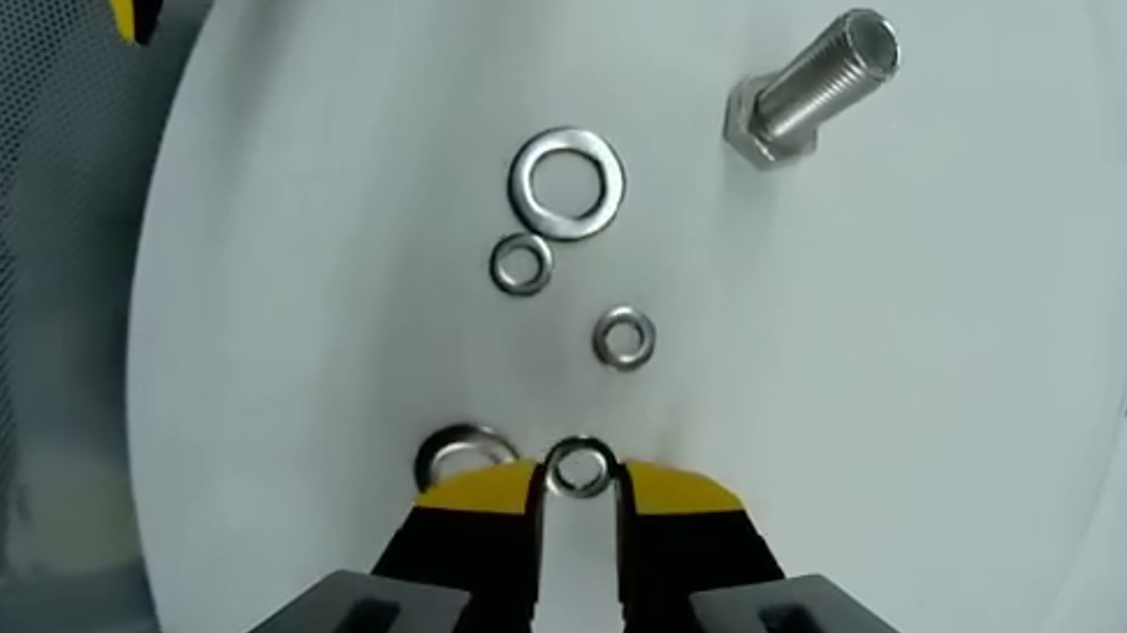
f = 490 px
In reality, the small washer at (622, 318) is two centimetres wide.
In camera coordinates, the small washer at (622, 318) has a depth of fifteen centimetres.
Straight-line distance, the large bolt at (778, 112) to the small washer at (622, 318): eight centimetres.
